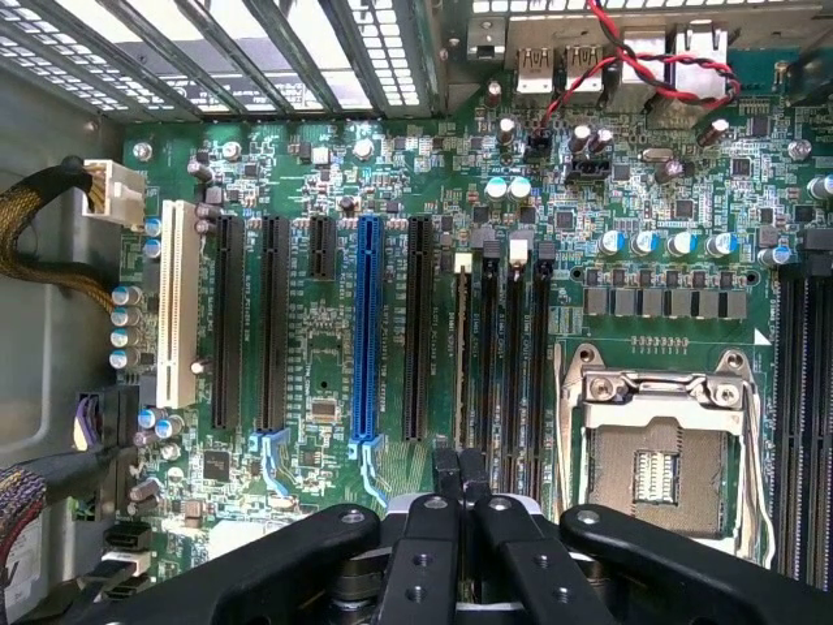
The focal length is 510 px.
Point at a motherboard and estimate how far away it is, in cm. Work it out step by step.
Position in the image: (374, 293)
Endpoints: (117, 324), (783, 307)
Size in pixels = sqrt((783 - 117)^2 + (324 - 307)^2) = 666 px
Actual size ≈ 27.0 cm
Depth = focal length * actual size / size in pixels = 510 * 27.0 / 666 = 20.7 cm
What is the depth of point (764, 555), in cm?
19.2
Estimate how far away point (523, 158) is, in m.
0.21
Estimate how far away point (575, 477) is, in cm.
20.2
